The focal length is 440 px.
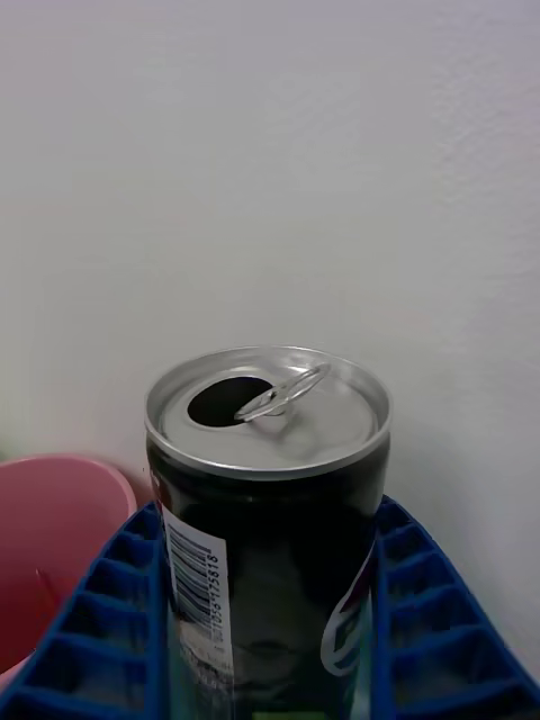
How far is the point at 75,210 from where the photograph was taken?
21.7cm

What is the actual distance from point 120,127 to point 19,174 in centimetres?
7.5

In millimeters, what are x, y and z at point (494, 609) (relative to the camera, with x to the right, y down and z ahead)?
(108, 116, 207)

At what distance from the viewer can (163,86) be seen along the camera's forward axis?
0.17 meters

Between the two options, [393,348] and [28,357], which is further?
[28,357]

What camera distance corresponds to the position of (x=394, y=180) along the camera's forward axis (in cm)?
14.7

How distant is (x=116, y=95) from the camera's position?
0.587ft

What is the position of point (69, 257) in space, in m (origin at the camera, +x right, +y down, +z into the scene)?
(-0.104, -0.056, 0.233)

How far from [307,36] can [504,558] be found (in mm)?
218

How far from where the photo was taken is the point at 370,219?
0.16m

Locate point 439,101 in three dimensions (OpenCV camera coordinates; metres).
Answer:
(0.052, -0.079, 0.132)

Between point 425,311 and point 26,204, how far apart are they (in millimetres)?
207

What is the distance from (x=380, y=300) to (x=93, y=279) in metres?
0.15

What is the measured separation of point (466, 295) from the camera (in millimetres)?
152

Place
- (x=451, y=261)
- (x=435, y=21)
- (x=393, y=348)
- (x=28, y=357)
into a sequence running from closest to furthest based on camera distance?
(x=435, y=21)
(x=451, y=261)
(x=393, y=348)
(x=28, y=357)

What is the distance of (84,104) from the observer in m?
0.19

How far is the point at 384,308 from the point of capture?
6.62 inches

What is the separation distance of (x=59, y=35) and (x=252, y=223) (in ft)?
0.36

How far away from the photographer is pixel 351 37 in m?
0.14

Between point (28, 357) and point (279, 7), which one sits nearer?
point (279, 7)

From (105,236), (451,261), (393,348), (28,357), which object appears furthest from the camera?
(28,357)

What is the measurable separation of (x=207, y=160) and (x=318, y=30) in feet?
0.19

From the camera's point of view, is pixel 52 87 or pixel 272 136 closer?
pixel 272 136
